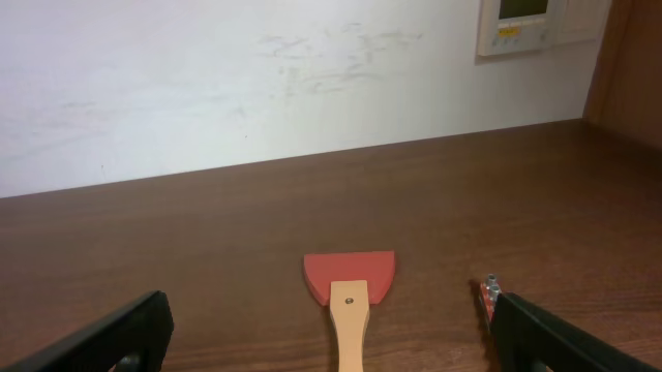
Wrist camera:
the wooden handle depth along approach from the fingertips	0.157 m
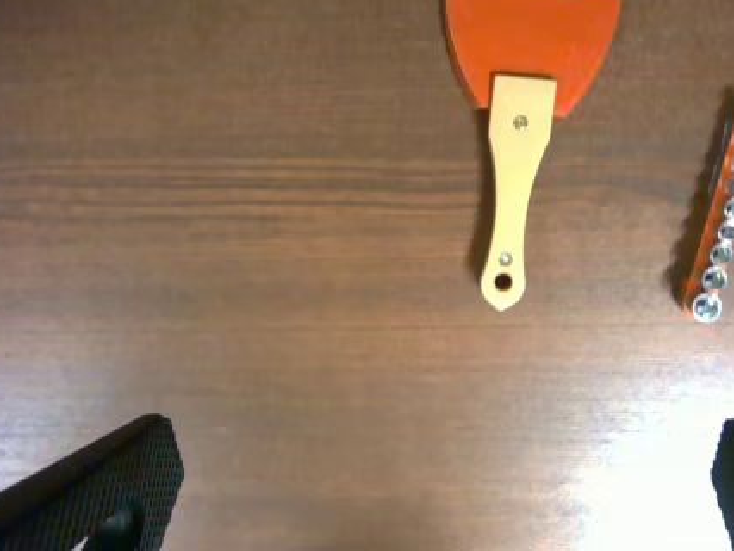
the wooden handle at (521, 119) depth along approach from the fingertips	0.236 m
